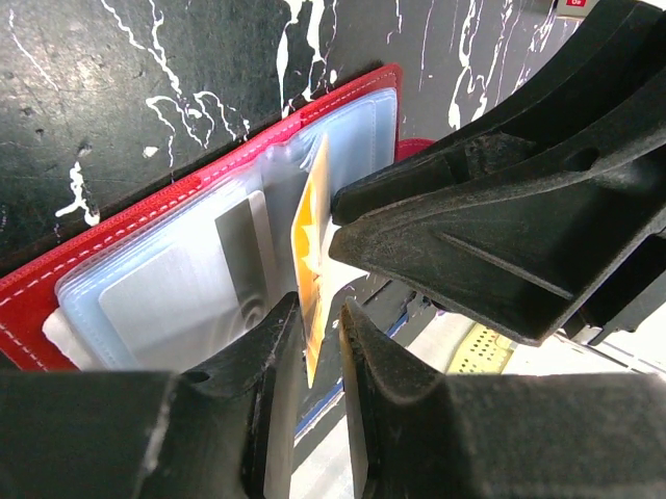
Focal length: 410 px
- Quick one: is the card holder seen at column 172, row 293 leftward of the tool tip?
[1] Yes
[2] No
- [1] Yes
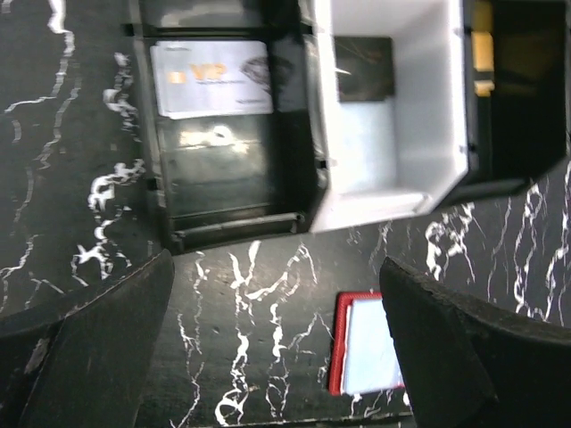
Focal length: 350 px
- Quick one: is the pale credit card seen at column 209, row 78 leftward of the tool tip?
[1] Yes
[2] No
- [1] Yes
